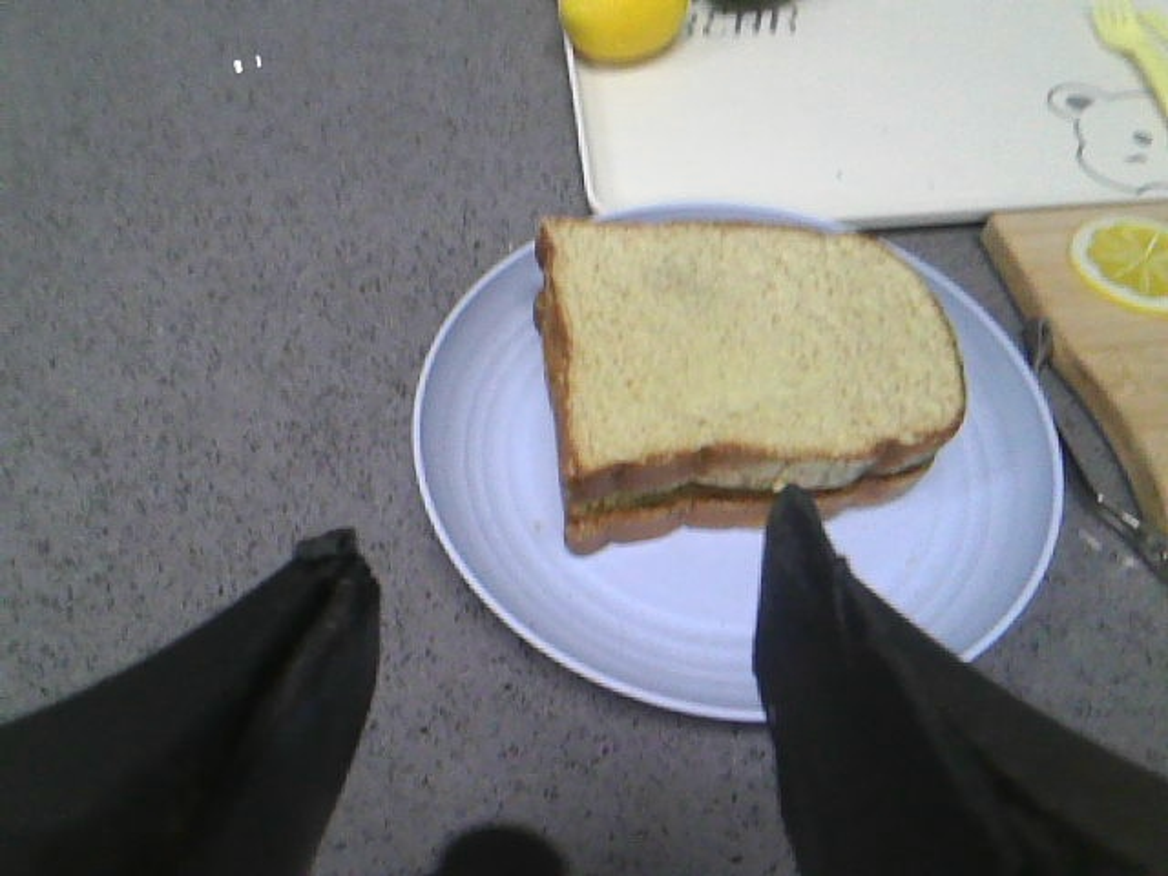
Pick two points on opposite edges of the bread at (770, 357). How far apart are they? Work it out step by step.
Real span: about 14.3 cm
Edge pixels: (549, 387), (953, 333)
Apparent span = sqrt((953 - 549)^2 + (387 - 333)^2) = 408 px
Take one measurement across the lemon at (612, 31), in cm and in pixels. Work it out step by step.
Real span: about 6.1 cm
Edge pixels: (566, 31), (677, 31)
Apparent span = 677 - 566 = 111 px
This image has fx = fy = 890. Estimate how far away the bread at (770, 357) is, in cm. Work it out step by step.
Depth = focal length * real span / apparent span = 890 * 14.3 / 408 = 31.2 cm
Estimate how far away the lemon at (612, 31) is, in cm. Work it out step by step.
Depth = focal length * real span / apparent span = 890 * 6.1 / 111 = 48.9 cm
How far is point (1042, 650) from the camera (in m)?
0.297
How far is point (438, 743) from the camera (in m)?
0.278
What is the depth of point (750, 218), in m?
0.380
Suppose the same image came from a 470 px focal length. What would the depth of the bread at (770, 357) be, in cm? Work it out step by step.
Depth = focal length * real span / apparent span = 470 * 14.3 / 408 = 16.5 cm
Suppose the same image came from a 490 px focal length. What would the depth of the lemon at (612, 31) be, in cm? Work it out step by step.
Depth = focal length * real span / apparent span = 490 * 6.1 / 111 = 26.9 cm
